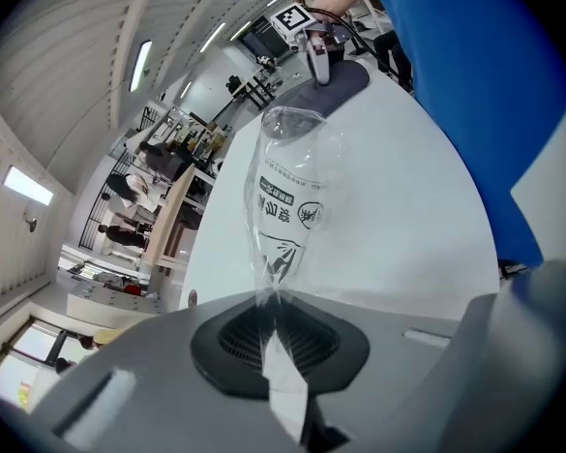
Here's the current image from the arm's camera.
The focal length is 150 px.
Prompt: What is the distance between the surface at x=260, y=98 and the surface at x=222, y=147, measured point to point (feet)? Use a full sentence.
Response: From the surface at x=260, y=98 to the surface at x=222, y=147 it is 5.6 feet.

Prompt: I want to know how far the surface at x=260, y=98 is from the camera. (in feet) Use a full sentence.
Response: The surface at x=260, y=98 lies at roughly 9.1 feet from the camera.

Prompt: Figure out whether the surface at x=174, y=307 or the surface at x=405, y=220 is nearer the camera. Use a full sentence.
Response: Of the surface at x=405, y=220 and the surface at x=174, y=307, the camera is closer to the surface at x=405, y=220.

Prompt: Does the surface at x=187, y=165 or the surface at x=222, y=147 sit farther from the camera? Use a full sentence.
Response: Looking at the surface at x=187, y=165 and the surface at x=222, y=147, the one further back is the surface at x=222, y=147.

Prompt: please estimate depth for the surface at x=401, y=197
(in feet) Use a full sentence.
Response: The picture puts the surface at x=401, y=197 at a depth of 0.5 feet.

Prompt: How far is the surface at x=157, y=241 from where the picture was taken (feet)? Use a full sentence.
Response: The camera is separated from the surface at x=157, y=241 by 3.2 feet.

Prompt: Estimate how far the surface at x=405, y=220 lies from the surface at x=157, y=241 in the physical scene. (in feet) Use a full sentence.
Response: The distance from the surface at x=157, y=241 to the surface at x=405, y=220 is 4.8 feet.

